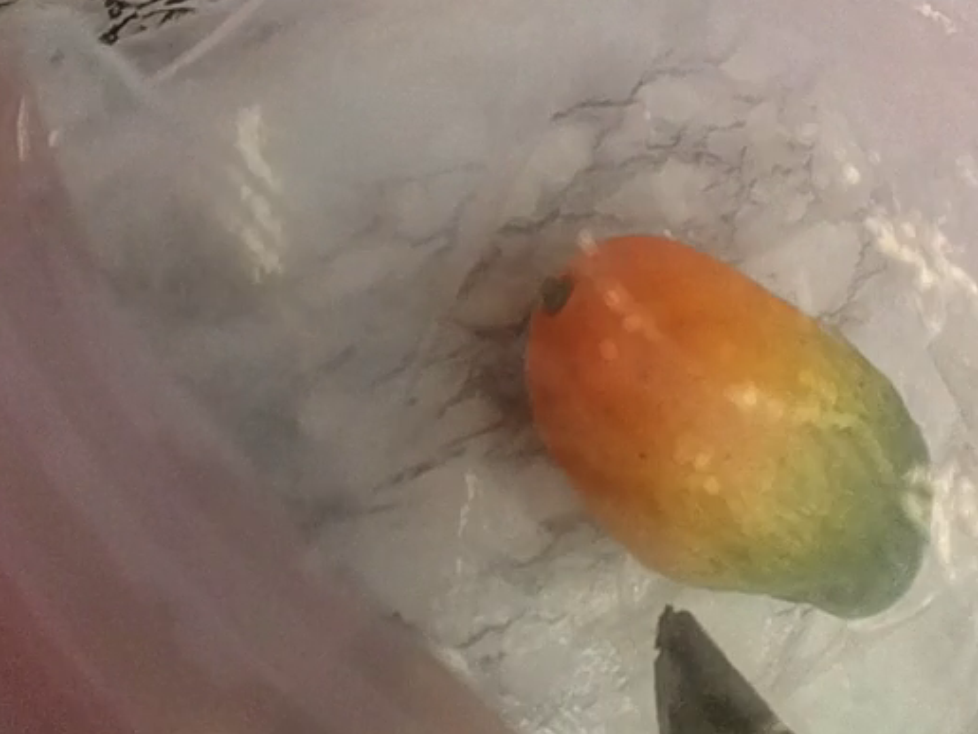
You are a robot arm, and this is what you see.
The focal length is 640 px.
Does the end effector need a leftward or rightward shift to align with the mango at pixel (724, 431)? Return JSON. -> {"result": "right"}
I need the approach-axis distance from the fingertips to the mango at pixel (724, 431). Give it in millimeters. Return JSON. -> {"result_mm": 18}
